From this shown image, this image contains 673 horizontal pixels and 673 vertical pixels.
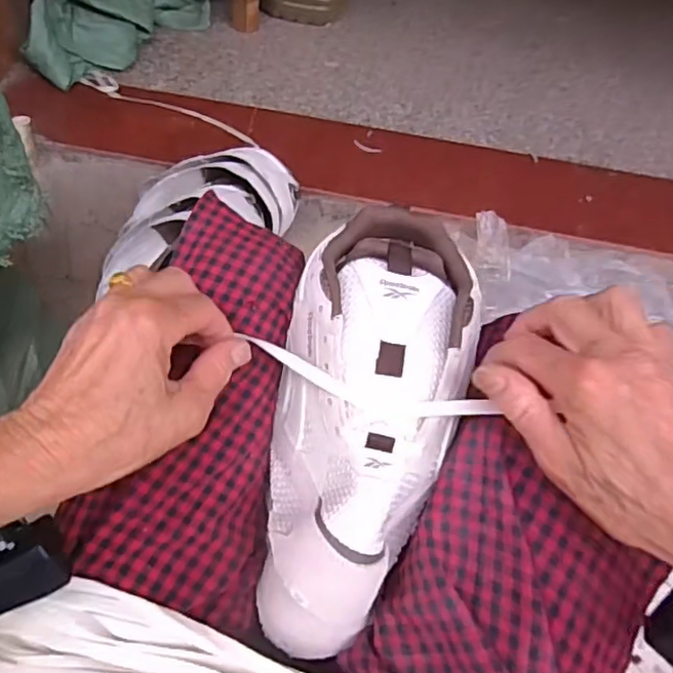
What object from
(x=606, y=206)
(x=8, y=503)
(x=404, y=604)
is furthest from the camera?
(x=606, y=206)

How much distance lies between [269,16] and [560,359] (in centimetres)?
123.4

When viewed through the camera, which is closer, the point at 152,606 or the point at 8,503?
the point at 8,503

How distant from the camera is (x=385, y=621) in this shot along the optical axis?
38.5cm

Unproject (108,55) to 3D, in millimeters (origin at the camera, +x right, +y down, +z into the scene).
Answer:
(-439, -542, 1093)

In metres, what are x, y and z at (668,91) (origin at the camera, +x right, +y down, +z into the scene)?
(0.686, -0.522, 1.377)

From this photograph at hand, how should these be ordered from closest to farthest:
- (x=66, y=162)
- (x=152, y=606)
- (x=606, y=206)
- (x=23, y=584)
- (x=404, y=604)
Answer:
(x=23, y=584) → (x=152, y=606) → (x=404, y=604) → (x=66, y=162) → (x=606, y=206)

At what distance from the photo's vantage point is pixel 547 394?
13.32 inches

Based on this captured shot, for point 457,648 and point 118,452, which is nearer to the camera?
point 118,452

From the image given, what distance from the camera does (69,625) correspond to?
0.33 m

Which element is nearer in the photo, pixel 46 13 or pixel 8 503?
pixel 8 503

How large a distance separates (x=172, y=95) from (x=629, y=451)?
3.384 feet

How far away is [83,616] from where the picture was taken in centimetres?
33.1

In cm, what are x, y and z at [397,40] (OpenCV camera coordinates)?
(13.1, -65.8, 134.5)

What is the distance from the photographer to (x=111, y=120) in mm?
1031

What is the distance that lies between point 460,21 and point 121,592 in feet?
4.88

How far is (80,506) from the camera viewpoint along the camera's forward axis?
0.35 meters

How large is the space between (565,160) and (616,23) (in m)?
0.63

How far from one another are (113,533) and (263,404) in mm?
115

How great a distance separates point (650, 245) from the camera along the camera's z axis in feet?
3.48

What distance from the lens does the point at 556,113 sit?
1.26m

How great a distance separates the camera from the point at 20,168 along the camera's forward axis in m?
0.58

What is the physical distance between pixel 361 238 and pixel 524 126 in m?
0.92
